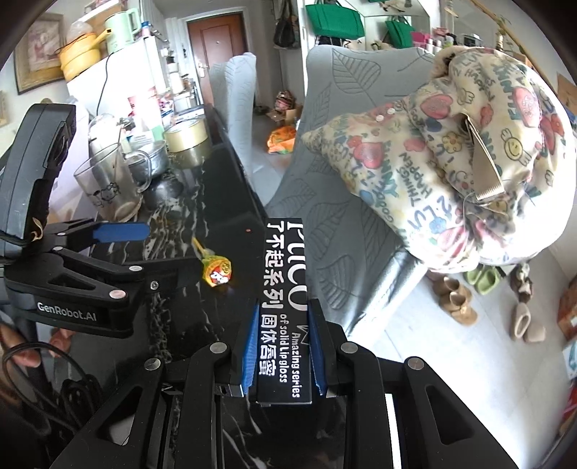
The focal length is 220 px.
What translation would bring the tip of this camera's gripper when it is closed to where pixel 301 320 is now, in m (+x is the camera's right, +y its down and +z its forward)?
(0.008, 0.001, -0.021)

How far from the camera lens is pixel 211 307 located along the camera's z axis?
0.179m

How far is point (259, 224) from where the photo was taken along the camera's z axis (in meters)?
0.244

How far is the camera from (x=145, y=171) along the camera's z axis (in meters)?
0.333

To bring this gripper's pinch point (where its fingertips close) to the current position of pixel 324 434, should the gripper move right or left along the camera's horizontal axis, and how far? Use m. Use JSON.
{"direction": "right", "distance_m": 0.026}

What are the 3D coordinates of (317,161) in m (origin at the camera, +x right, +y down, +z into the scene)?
(0.066, -0.167, 0.409)

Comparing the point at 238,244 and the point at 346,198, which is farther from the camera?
the point at 346,198

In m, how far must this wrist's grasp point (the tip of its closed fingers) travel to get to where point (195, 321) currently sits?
0.091

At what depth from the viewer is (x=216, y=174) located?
33.4 cm

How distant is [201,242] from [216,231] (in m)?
0.022

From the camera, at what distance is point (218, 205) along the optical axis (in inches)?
10.81

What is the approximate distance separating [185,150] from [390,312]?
518mm

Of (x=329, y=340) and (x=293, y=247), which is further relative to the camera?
(x=293, y=247)

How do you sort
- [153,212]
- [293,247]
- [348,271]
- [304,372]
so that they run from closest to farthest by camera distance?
[304,372], [293,247], [153,212], [348,271]

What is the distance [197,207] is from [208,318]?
0.163 meters

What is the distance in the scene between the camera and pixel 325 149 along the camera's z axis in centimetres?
24.7

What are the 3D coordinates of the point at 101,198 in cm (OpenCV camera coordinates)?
(-25.3, -6.7, 22.7)

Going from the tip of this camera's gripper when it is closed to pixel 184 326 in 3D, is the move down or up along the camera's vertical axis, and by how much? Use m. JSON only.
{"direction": "down", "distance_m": 0.032}

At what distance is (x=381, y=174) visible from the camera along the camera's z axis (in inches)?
7.44

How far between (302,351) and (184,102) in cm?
177.4

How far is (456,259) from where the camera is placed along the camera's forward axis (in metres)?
0.175

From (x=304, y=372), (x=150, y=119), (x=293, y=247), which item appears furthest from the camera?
(x=150, y=119)

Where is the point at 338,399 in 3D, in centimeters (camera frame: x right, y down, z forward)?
(3.7, 10.5, 12.2)

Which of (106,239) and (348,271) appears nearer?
(106,239)

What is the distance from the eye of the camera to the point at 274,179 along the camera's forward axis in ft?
5.271

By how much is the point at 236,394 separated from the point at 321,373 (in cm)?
3.2

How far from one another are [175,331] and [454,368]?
108.1 cm
